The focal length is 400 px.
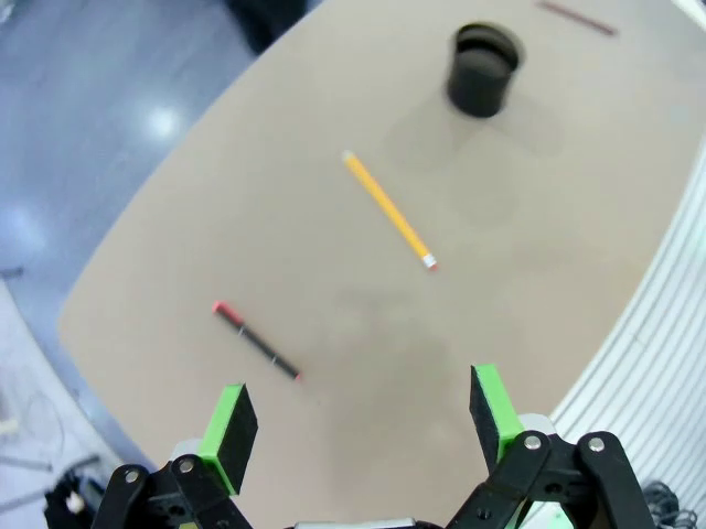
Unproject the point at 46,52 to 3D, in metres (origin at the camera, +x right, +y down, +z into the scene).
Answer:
(-2.149, -1.540, 1.861)

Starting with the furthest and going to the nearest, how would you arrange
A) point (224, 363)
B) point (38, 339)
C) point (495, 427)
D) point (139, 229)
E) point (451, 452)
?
1. point (38, 339)
2. point (139, 229)
3. point (224, 363)
4. point (451, 452)
5. point (495, 427)

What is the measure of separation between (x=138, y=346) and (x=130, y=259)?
122mm

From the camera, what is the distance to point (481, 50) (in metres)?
0.43

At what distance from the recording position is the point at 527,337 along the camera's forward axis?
436mm

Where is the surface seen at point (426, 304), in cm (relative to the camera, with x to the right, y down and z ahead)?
(8.1, 3.6, 45.3)

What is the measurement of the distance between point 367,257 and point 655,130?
471 millimetres

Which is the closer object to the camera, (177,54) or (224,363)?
(224,363)

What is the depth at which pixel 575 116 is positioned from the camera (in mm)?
461

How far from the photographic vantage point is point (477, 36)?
40.2cm

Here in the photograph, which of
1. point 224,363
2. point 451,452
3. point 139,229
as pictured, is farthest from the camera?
point 139,229

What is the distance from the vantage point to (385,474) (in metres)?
0.43

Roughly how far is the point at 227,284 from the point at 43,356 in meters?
1.84

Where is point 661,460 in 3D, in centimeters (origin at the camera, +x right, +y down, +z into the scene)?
(54.6, 33.4, 50.7)

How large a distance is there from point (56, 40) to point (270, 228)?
2.87 metres

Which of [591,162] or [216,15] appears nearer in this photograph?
[591,162]

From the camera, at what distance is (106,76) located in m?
1.72

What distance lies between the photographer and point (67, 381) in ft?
5.06

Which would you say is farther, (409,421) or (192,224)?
(192,224)

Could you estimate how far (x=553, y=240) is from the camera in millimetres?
446

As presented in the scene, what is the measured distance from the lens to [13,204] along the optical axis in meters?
1.72

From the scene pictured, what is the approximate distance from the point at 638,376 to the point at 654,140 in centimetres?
37.9

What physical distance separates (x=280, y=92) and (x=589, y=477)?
21.55 inches
